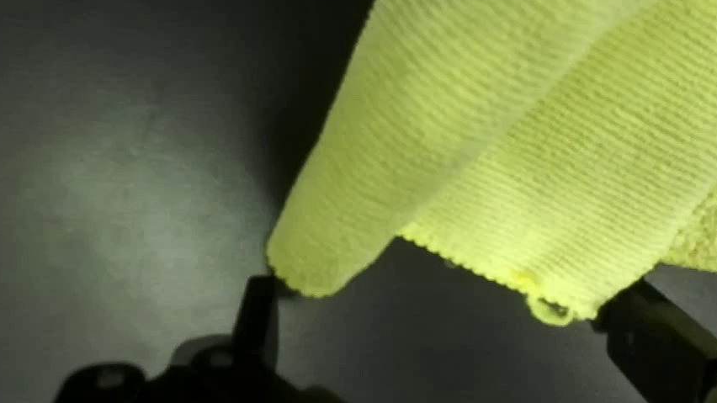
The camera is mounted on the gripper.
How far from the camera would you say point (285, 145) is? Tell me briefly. The distance between the lens and point (285, 145) is 14.6 centimeters.
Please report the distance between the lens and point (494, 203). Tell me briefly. Along the camera's viewing axis, point (494, 203) is 14.6 centimeters out.
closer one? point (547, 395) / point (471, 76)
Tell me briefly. Comparing point (547, 395) with point (471, 76), the nearer to the camera is point (471, 76).
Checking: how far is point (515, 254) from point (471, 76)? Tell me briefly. The straight-line distance between point (515, 254) and point (471, 76) is 5.7 centimeters.
